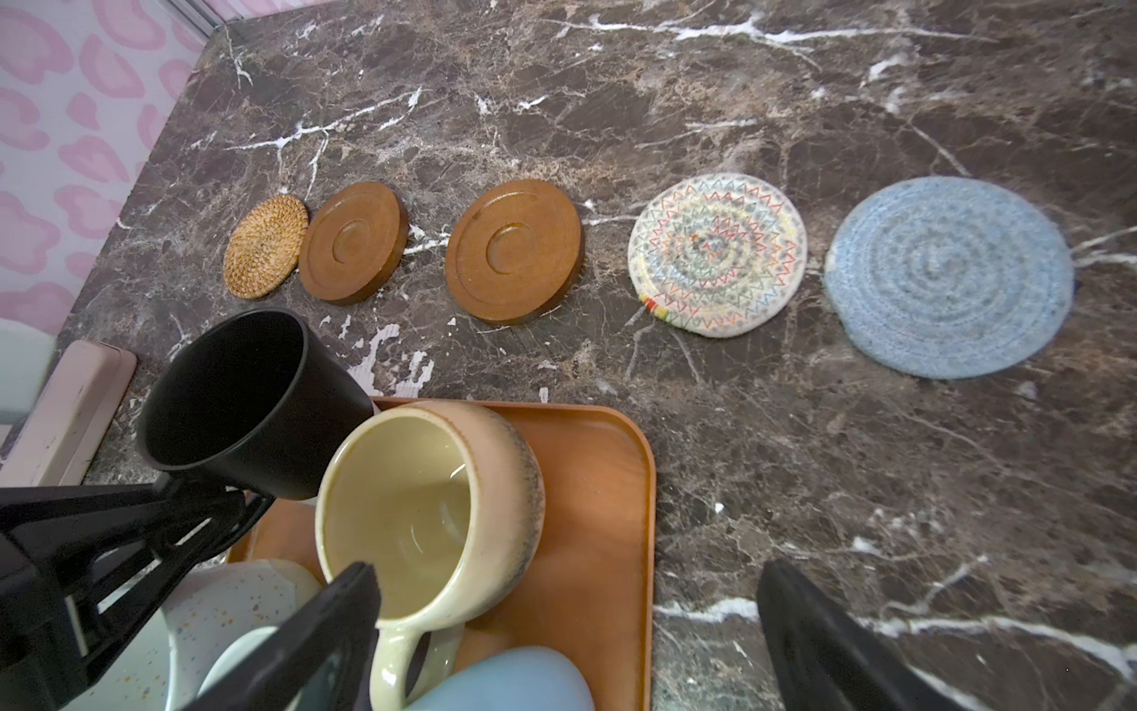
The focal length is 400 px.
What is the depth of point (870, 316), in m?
0.22
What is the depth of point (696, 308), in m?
0.24
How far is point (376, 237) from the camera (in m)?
0.34
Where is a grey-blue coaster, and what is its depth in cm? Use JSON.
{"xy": [949, 270], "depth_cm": 21.0}
